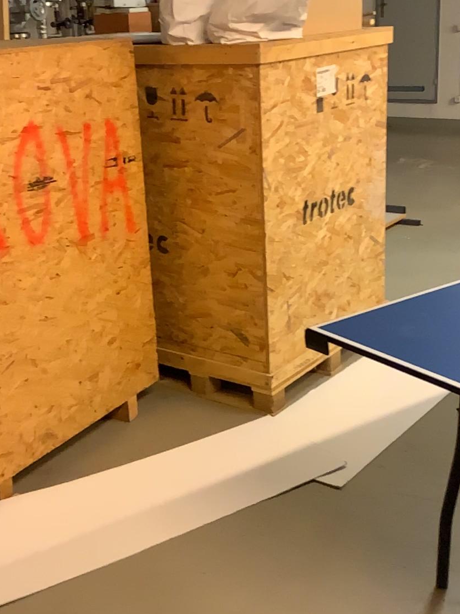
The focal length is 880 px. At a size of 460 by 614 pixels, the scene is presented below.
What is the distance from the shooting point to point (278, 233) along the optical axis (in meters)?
3.28

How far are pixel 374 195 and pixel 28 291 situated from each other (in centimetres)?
169

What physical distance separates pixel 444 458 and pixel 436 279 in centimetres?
197

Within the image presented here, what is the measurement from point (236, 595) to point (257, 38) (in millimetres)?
1804

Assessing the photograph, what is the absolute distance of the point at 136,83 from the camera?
10.8 feet

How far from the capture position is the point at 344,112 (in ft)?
11.5

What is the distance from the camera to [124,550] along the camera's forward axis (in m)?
2.60

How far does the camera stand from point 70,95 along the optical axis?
2839mm

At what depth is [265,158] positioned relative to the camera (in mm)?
3169

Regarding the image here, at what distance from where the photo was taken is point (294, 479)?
9.68ft

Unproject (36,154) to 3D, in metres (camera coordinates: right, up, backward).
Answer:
(-0.61, 0.48, -2.75)

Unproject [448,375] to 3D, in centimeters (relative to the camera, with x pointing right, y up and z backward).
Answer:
(46, -14, -189)

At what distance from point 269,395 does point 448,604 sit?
4.15 ft

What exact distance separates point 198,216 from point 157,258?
32 centimetres

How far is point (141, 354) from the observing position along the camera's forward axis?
3395 mm

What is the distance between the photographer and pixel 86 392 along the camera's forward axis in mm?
3125

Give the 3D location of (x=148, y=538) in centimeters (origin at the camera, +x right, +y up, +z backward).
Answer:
(-24, -68, -265)
